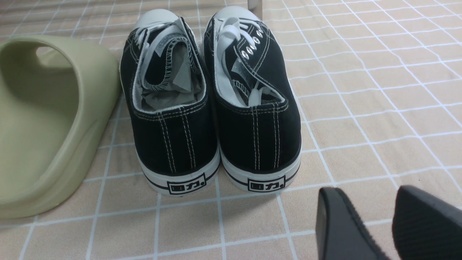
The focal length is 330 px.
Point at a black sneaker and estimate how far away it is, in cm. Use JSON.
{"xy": [162, 78], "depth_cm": 28.7}
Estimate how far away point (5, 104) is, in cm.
31.1
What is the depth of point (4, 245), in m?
0.244
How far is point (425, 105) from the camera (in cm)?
33.7
